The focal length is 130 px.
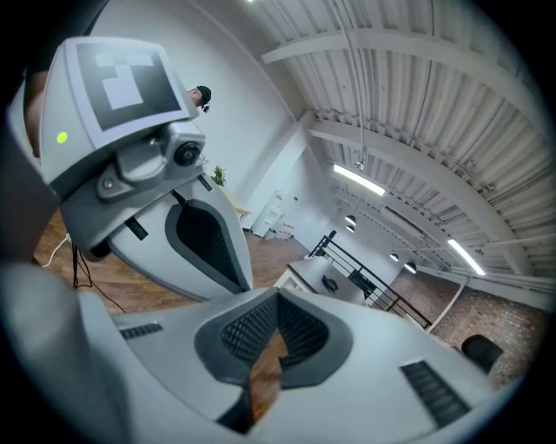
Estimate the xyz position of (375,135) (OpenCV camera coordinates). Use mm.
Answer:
(1670, -1431, 1681)

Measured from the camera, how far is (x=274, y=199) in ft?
10.64

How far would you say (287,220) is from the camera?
15.062ft

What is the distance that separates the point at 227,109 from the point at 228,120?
0.18 meters

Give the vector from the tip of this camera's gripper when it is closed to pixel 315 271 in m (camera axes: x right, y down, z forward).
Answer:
(0.377, 0.454, 1.080)

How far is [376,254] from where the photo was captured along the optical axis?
5.59m

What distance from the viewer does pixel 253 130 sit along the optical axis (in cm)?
206.8

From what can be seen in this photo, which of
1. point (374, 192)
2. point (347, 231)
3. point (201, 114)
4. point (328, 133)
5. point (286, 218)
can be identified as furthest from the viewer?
point (347, 231)

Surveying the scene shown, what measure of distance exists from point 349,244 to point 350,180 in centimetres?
411.2

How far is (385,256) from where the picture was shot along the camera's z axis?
535.0 centimetres

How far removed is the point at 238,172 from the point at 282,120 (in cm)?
139.3

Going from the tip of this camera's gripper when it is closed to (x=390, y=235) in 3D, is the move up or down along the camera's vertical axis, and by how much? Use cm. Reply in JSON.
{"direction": "down", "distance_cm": 75.2}

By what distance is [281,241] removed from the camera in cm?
434.1

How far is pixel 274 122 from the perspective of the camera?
7.223 ft

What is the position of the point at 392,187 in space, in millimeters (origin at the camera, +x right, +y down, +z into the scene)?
(2976, -828, 2699)

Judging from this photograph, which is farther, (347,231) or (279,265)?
(347,231)

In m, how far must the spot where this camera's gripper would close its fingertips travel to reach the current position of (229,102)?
2.47

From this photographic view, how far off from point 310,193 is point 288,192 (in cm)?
119.6

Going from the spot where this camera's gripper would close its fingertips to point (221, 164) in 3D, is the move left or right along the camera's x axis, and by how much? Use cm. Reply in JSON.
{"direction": "left", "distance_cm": 97.1}

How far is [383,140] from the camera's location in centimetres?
160.7

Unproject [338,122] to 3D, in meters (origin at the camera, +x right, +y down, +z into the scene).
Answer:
(1.202, -1.920, 2.095)

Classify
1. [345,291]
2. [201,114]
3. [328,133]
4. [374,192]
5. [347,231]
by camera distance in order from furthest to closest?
[347,231] > [374,192] > [328,133] > [201,114] > [345,291]

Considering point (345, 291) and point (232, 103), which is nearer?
point (345, 291)

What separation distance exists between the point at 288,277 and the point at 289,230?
3.77m

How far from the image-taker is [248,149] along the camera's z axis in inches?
88.42

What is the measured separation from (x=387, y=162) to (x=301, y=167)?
2.13m

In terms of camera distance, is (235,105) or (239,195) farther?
(239,195)
